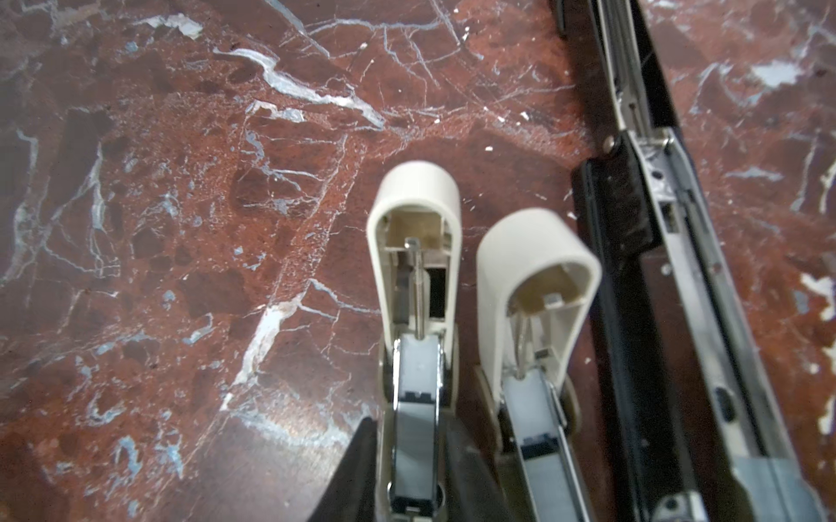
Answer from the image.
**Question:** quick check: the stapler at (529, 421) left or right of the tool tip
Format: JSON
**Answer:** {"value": "right"}

